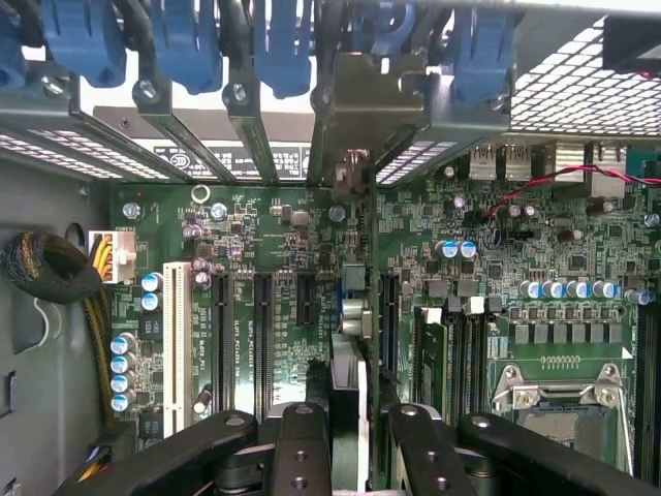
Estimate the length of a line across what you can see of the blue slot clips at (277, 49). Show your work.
Physical span ≈ 1.1 cm
Edge pixels: (254, 49), (309, 49)
Span in pixels = 309 - 254 = 55 px
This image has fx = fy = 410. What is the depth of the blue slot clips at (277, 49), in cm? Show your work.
Depth = focal length * physical span / span in pixels = 410 * 1.1 / 55 = 8.2 cm
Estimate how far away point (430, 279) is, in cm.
20.9
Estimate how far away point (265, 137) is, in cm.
11.7
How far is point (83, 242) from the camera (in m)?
0.18
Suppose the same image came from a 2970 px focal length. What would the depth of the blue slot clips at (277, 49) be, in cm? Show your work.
Depth = focal length * physical span / span in pixels = 2970 * 1.1 / 55 = 59.4 cm
